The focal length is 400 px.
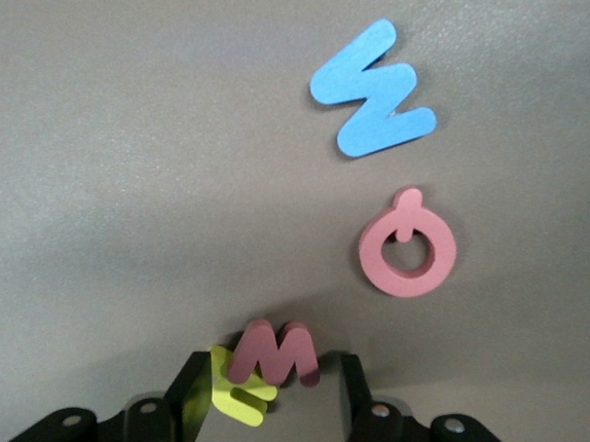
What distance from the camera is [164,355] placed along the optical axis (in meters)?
0.167

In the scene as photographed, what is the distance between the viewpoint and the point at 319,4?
13.2 centimetres

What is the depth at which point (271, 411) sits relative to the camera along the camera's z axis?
166 mm

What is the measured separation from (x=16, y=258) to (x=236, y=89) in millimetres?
117

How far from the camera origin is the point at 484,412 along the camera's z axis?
0.509 ft

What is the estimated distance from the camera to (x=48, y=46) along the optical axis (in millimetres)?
146

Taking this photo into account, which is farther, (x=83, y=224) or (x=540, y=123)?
(x=83, y=224)

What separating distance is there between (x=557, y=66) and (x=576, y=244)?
6.0 cm

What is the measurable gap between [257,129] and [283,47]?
2.8cm

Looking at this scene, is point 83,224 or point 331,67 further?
point 83,224

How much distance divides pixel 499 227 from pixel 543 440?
0.091 m

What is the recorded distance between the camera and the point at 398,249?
0.145 metres

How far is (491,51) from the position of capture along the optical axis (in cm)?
12.9

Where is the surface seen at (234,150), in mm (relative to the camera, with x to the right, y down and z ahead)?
(-22, -25, 145)

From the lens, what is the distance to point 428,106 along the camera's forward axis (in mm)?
134

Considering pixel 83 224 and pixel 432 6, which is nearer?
pixel 432 6

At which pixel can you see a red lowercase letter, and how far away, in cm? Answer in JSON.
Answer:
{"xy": [275, 355], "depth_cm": 14.9}

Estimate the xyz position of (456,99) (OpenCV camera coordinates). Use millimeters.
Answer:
(54, -40, 133)
